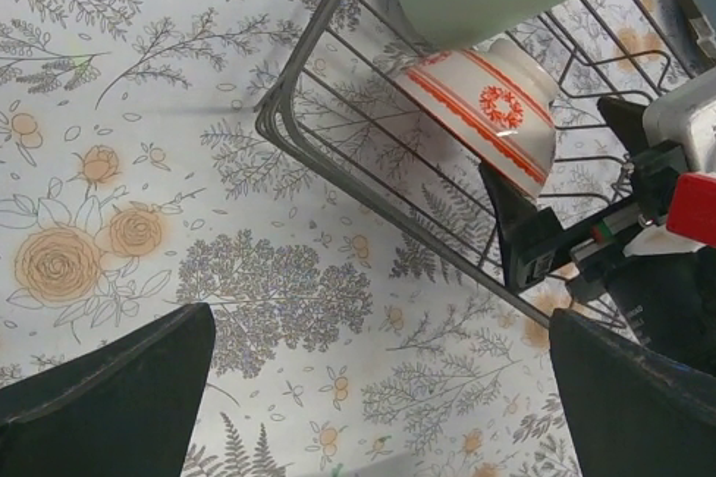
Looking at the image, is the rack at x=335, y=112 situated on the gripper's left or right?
I'm going with left.
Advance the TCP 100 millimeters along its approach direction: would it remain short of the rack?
Yes
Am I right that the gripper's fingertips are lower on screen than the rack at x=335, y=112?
Yes.
